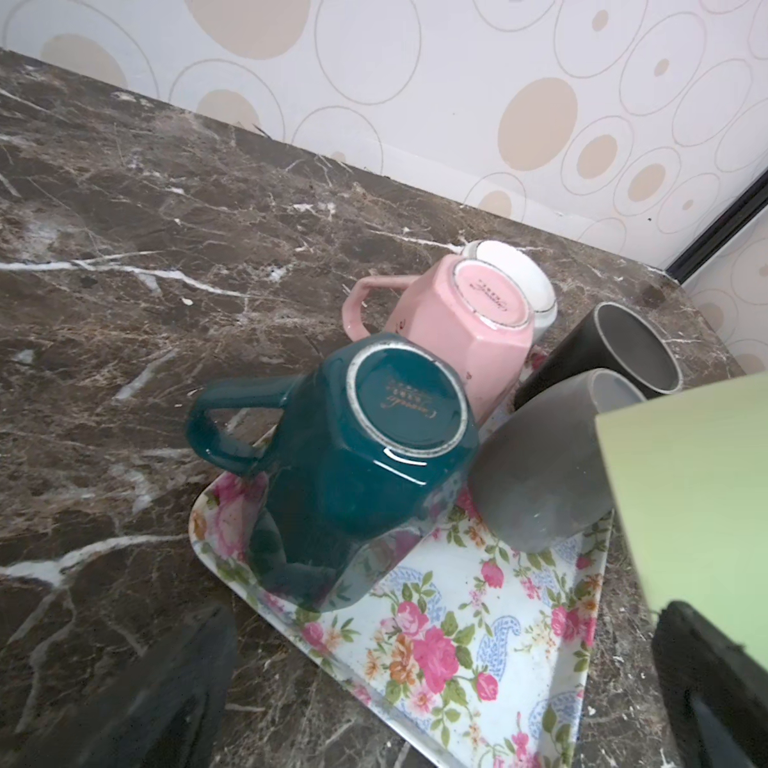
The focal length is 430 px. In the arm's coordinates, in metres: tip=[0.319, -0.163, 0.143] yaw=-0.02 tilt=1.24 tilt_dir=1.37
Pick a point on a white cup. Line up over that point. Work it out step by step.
White cup: pixel (543, 297)
Where the gripper would land: (290, 716)
Error right in the image ≈ 0.110 m
Error up in the image ≈ 0.229 m
Image right, in the arm's axes = (cos(yaw), sin(yaw)) = (cos(-0.02), sin(-0.02)) = (1.000, -0.020)
Image up, in the arm's axes = (-sin(yaw), cos(yaw)) = (0.020, 1.000)
Move = error right * image right + error up * image up = 0.110 * (1.000, -0.020) + 0.229 * (0.020, 1.000) = (0.115, 0.227) m
New position = tip + move = (0.319, -0.163) + (0.115, 0.227) = (0.434, 0.064) m
Length of the move = sqrt(0.115^2 + 0.227^2) = 0.254 m
Lined up before moving (within 0.02 m)? 0.254 >= 0.02, so no
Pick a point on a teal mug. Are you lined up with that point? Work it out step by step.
Teal mug: pixel (355, 478)
Where the gripper would land: (290, 716)
Error right in the image ≈ -0.014 m, ignoring height (the point only appears right of the landing spot because of the viewpoint)
Error up in the image ≈ 0.049 m
Image right, in the arm's axes = (cos(yaw), sin(yaw)) = (cos(-0.02), sin(-0.02)) = (1.000, -0.020)
Image up, in the arm's axes = (-sin(yaw), cos(yaw)) = (0.020, 1.000)
Move = error right * image right + error up * image up = -0.014 * (1.000, -0.020) + 0.049 * (0.020, 1.000) = (-0.013, 0.049) m
New position = tip + move = (0.319, -0.163) + (-0.013, 0.049) = (0.306, -0.114) m
Length of the move = sqrt((-0.013)^2 + 0.049^2) = 0.051 m
Lined up (within 0.02 m)? 0.051 >= 0.02, so no
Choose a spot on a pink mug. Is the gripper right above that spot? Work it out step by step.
Pink mug: pixel (462, 313)
Where the gripper would land: (290, 716)
Error right in the image ≈ 0.022 m
Error up in the image ≈ 0.133 m
Image right, in the arm's axes = (cos(yaw), sin(yaw)) = (cos(-0.02), sin(-0.02)) = (1.000, -0.020)
Image up, in the arm's axes = (-sin(yaw), cos(yaw)) = (0.020, 1.000)
Move = error right * image right + error up * image up = 0.022 * (1.000, -0.020) + 0.133 * (0.020, 1.000) = (0.025, 0.133) m
New position = tip + move = (0.319, -0.163) + (0.025, 0.133) = (0.344, -0.030) m
Length of the move = sqrt(0.025^2 + 0.133^2) = 0.135 m
Lined up (within 0.02 m)? 0.135 >= 0.02, so no
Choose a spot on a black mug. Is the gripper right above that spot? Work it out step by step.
Black mug: pixel (611, 340)
Where the gripper would land: (290, 716)
Error right in the image ≈ 0.151 m
Error up in the image ≈ 0.193 m
Image right, in the arm's axes = (cos(yaw), sin(yaw)) = (cos(-0.02), sin(-0.02)) = (1.000, -0.020)
Image up, in the arm's axes = (-sin(yaw), cos(yaw)) = (0.020, 1.000)
Move = error right * image right + error up * image up = 0.151 * (1.000, -0.020) + 0.193 * (0.020, 1.000) = (0.155, 0.190) m
New position = tip + move = (0.319, -0.163) + (0.155, 0.190) = (0.474, 0.027) m
Length of the move = sqrt(0.155^2 + 0.190^2) = 0.245 m
Lined up (within 0.02 m)? 0.245 >= 0.02, so no
